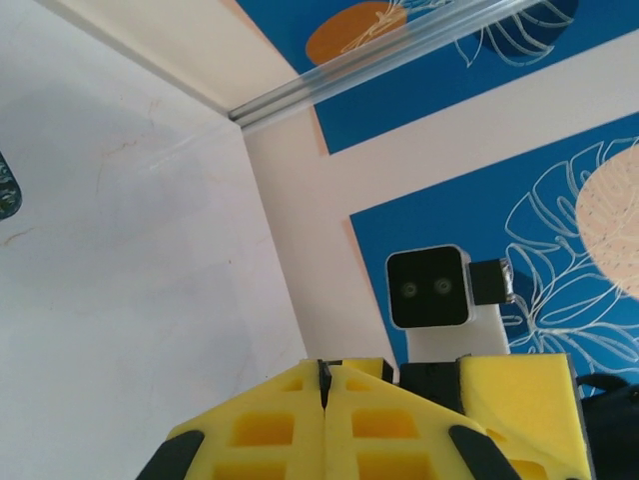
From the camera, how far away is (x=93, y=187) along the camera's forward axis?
1.093 ft

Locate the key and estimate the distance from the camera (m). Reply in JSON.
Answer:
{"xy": [323, 378], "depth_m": 0.082}

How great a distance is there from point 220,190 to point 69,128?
228 mm

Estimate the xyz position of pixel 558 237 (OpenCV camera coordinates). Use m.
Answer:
(0.354, 0.000, 0.579)

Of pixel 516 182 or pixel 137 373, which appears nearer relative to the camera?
pixel 137 373

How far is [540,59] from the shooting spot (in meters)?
0.595

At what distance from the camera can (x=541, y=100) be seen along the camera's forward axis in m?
0.593

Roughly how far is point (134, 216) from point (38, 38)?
0.548 ft

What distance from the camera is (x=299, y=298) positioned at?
0.679m

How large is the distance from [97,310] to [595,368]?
637mm

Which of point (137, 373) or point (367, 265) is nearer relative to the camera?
point (137, 373)

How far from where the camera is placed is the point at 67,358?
0.866 feet

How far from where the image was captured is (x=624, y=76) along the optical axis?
0.562m

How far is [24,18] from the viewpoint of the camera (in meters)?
0.325

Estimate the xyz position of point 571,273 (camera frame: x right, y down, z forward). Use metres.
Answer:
(0.369, 0.053, 0.572)

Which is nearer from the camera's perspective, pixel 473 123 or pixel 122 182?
pixel 122 182

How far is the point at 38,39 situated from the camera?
331 millimetres

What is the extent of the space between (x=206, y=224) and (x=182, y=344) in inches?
6.29
